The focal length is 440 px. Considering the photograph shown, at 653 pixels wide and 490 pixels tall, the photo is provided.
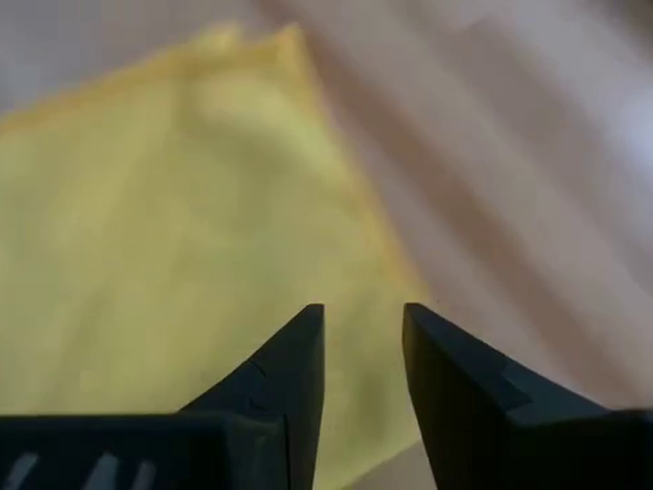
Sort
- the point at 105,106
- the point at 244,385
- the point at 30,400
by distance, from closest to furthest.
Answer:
the point at 244,385 < the point at 30,400 < the point at 105,106

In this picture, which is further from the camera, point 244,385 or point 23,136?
point 23,136

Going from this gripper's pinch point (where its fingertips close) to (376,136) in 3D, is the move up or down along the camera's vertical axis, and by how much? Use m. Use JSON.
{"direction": "up", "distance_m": 0.057}

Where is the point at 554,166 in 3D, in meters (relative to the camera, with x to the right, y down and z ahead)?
(0.080, -0.027, 0.155)

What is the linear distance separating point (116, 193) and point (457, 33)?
0.136 meters

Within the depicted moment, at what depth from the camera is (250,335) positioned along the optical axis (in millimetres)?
133

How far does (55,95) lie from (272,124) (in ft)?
0.245

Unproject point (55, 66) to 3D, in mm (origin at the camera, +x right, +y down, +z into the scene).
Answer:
(-95, -62, 152)

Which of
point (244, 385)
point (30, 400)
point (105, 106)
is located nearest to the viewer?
point (244, 385)

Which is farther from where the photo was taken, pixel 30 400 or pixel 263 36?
pixel 263 36

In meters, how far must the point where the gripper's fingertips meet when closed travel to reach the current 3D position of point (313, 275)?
0.034

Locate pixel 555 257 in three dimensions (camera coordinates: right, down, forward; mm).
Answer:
(76, 4, 146)

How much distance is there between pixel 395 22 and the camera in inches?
6.58

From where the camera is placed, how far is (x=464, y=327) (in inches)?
5.42

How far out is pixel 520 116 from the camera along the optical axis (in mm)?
160

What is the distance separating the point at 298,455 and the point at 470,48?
157mm

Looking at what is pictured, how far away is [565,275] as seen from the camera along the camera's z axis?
0.145 m

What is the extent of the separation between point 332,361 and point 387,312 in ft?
0.074

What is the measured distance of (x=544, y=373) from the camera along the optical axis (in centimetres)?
13.5

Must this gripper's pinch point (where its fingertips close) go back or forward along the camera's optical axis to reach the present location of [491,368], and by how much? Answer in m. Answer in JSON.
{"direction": "back", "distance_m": 0.038}

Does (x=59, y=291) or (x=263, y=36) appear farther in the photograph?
(x=263, y=36)

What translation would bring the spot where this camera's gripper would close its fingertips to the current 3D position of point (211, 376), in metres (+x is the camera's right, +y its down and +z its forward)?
(-0.043, 0.019, 0.020)

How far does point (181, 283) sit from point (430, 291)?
0.078 metres

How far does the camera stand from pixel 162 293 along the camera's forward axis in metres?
0.134

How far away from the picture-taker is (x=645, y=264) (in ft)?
0.484

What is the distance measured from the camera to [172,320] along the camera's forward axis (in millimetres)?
132

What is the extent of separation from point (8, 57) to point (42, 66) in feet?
0.040
